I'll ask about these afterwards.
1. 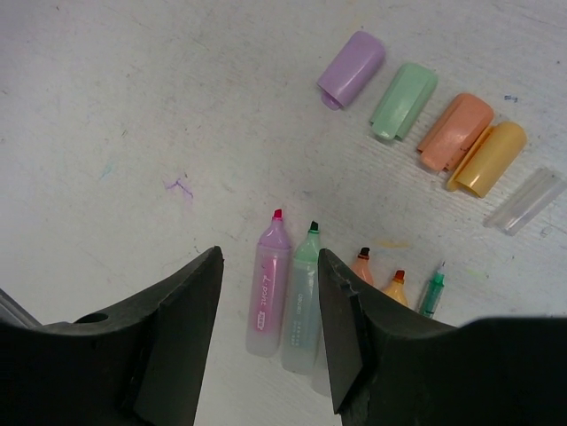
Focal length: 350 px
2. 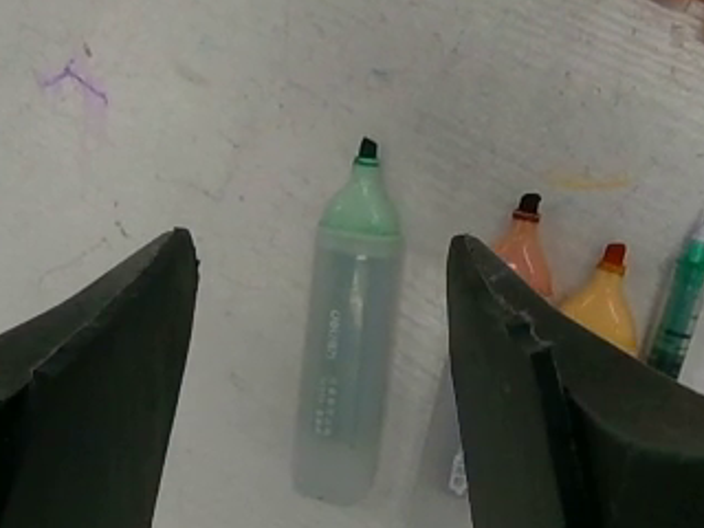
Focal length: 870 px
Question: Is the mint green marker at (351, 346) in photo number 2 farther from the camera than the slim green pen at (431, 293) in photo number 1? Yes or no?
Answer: yes

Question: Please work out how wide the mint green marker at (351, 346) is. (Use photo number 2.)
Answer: 2.5cm

